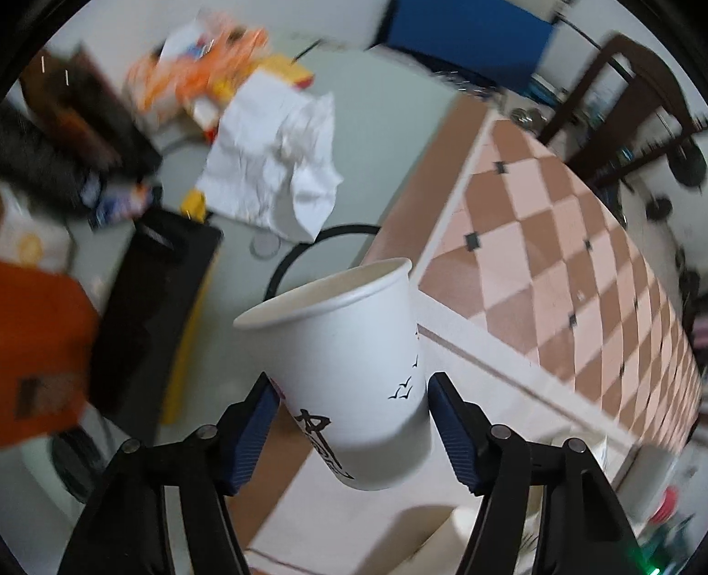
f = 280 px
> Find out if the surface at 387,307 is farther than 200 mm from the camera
no
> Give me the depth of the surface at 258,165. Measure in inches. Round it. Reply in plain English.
The z-distance from the camera to the surface at 258,165 is 8 in.
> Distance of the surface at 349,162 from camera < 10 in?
yes
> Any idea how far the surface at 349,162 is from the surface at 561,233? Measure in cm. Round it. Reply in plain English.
distance from the surface at 349,162 to the surface at 561,233 is roughly 22 cm
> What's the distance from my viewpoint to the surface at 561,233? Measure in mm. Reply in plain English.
The depth of the surface at 561,233 is 223 mm.
